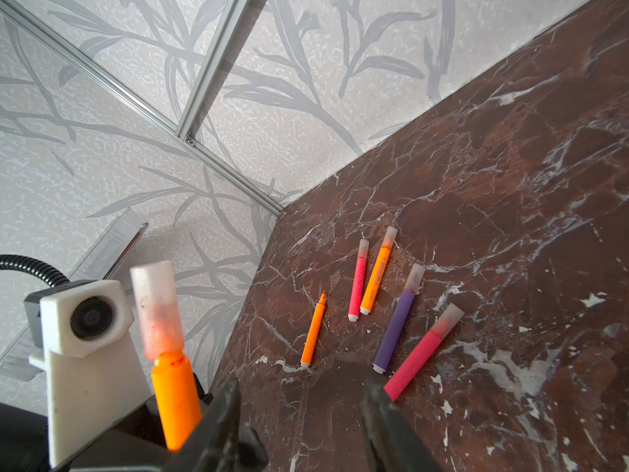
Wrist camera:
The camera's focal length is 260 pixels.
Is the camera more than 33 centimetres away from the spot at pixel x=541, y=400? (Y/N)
N
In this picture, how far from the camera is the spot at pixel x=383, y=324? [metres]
Roughly 0.355 metres
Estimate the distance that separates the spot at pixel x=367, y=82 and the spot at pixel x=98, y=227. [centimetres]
Roughly 71.9 centimetres
